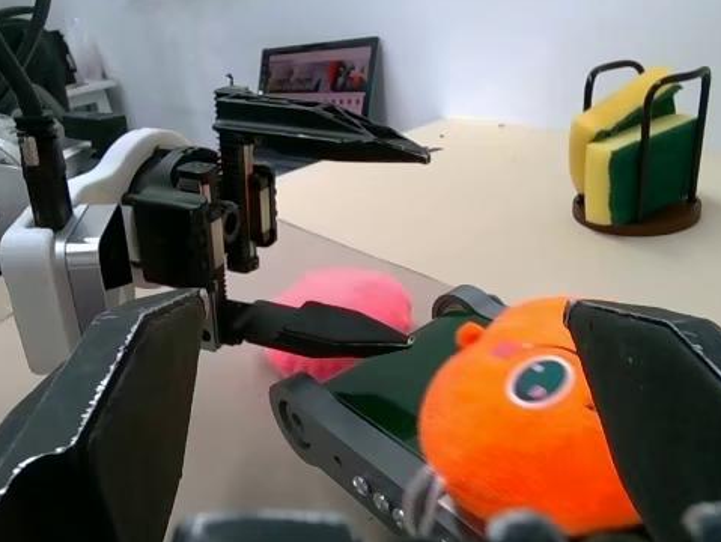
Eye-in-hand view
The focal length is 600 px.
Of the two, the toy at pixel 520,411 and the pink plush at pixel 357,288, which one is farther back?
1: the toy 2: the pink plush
2
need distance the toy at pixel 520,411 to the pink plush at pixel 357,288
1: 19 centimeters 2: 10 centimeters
1
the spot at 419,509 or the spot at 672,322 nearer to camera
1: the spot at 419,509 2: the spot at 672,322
2
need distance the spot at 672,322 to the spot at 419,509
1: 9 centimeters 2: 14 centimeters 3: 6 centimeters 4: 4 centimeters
2
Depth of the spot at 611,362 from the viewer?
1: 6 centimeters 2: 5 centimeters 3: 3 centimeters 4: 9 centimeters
4
